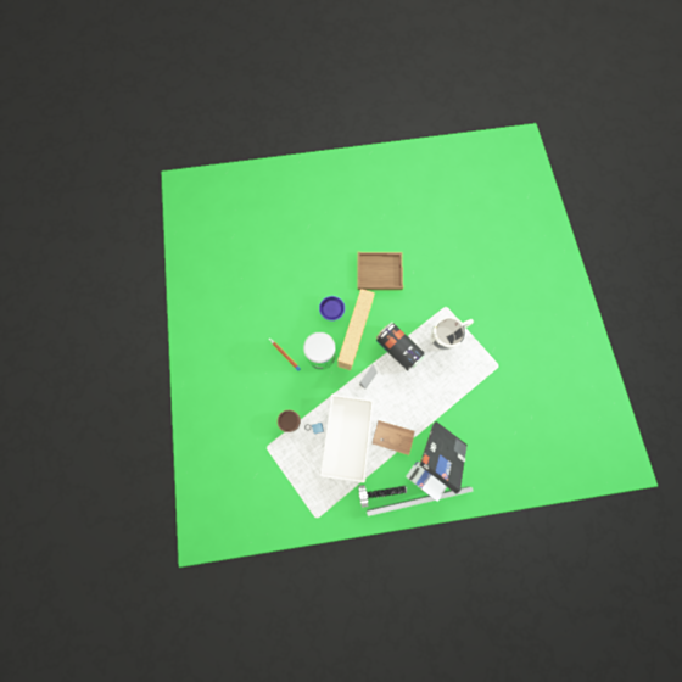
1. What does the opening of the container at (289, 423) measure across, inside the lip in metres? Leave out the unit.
0.048
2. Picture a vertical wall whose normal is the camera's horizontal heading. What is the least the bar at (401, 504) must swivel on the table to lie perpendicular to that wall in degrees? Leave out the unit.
77
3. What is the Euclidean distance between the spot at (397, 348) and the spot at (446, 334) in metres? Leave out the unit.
0.161
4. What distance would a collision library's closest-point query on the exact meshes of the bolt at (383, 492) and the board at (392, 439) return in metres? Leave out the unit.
0.069
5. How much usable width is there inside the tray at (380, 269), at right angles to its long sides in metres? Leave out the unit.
0.094
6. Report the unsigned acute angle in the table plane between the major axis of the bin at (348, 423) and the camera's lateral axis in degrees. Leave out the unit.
82
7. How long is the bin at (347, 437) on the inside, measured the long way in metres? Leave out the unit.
0.185
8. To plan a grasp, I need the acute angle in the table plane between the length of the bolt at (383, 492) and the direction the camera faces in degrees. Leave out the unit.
81
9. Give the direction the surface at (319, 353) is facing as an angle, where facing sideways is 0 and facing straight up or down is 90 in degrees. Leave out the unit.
88
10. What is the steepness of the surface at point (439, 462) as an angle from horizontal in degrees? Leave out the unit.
51
